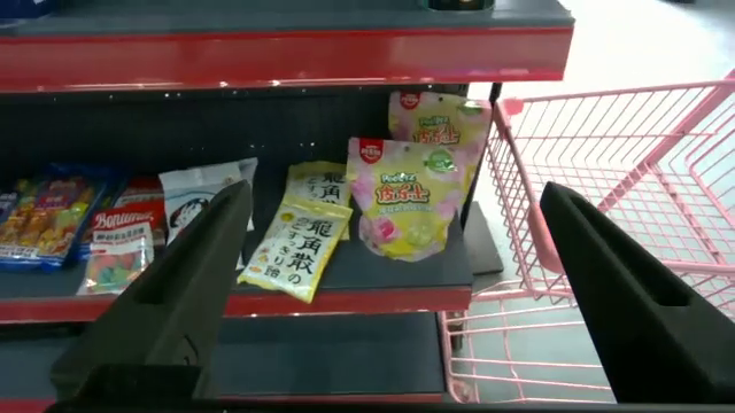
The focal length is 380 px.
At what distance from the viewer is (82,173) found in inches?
29.06

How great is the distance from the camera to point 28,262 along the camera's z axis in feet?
2.033

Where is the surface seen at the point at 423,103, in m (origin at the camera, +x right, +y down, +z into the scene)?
(0.096, -0.176, 0.638)

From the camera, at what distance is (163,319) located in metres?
0.073

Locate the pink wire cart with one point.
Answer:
[643, 218]

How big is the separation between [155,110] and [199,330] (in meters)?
0.723

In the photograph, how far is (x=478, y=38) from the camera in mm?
292

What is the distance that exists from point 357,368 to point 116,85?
78.9 cm

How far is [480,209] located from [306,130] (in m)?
0.811

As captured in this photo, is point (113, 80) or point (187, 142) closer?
point (113, 80)

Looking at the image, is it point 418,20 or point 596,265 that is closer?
point 596,265

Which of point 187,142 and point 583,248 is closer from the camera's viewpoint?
point 583,248

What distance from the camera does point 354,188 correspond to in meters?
0.576

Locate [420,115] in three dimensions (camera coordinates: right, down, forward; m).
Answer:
(0.092, -0.157, 0.641)

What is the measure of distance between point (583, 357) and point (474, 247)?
413mm

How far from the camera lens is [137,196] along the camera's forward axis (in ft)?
2.334

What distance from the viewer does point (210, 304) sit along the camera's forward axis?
0.092 m

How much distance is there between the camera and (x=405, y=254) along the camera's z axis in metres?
0.627
